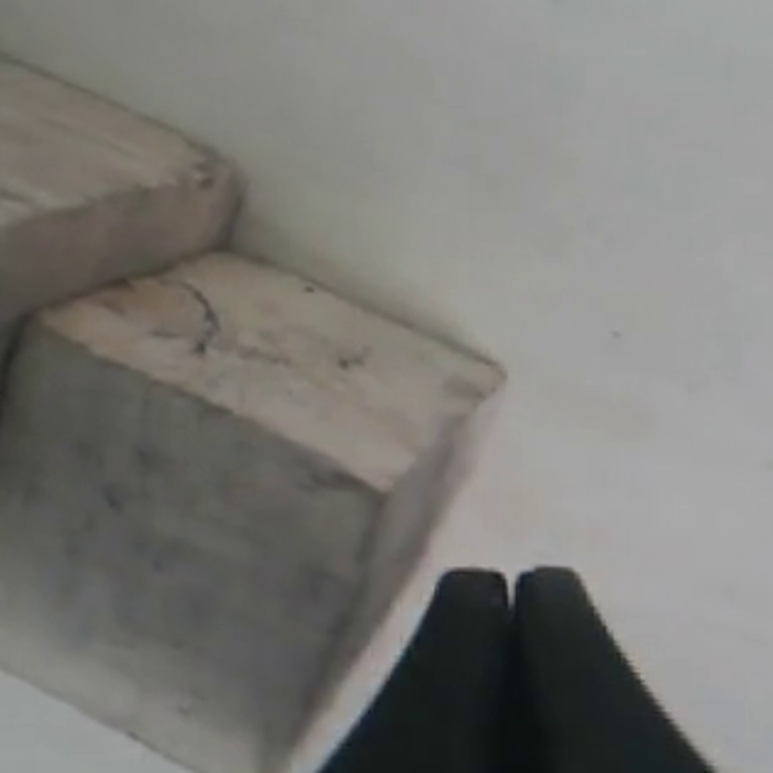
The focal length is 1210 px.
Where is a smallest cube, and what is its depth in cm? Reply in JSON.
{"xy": [202, 511], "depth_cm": 11.1}
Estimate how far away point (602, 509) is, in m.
0.140
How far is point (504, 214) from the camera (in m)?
0.134
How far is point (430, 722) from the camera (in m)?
0.087
